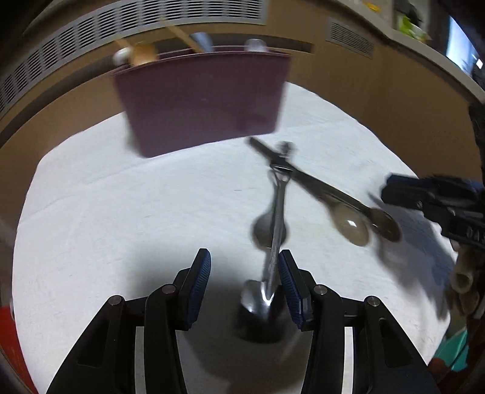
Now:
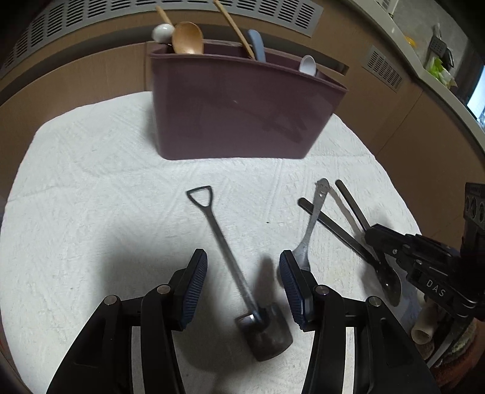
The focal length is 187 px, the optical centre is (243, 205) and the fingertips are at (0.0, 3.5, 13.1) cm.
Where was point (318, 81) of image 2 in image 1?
[257, 56]
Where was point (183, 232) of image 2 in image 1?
[161, 210]
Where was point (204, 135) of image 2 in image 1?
[172, 129]
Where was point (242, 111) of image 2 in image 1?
[198, 100]
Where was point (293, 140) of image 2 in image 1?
[257, 116]
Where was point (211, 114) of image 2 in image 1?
[173, 110]
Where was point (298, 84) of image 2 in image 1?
[240, 63]
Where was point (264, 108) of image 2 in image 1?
[217, 93]
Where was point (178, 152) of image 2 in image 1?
[155, 149]
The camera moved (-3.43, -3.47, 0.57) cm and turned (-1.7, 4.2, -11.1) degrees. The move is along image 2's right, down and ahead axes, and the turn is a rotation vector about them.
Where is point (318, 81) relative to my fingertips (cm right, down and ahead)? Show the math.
In image 1: (257, 56)
Lens distortion: too large to triangulate
Estimated depth ≈ 12.8 cm
Right of the camera ≈ 6.6 cm
Down from the camera ≈ -10.9 cm
Offset = (right, down, depth) − fingertips = (6.6, -10.9, 12.8) − (0.0, 3.5, 13.1) = (6.6, -14.4, -0.3) cm
Would the fingertips close on that exact spot? no
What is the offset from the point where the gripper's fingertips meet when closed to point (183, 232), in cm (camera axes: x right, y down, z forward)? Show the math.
In image 1: (161, 210)
Lens distortion: small
Without the rotation = (161, 210) rotated by (1.7, -4.2, 11.1) degrees = (145, 187)
Parallax in y = 187 − 232 = -45 px
Pixels from centre = 187 − 205 = -18 px
Depth = (focal length × move down − pixels from centre × move ahead) / parallax = (187 × (-3.47) − (-18) × 0.57) / (-45) = (-648.89 − (-10.26)) / (-45) = -638.63 / (-45) = 14.2 cm
Right of the camera ≈ -4.7 cm
Down from the camera ≈ 2.2 cm
Offset = (right, down, depth) − fingertips = (-4.7, 2.2, 14.2) − (0.0, 3.5, 13.1) = (-4.7, -1.3, 1.1) cm
Would the fingertips close on that exact spot? maybe
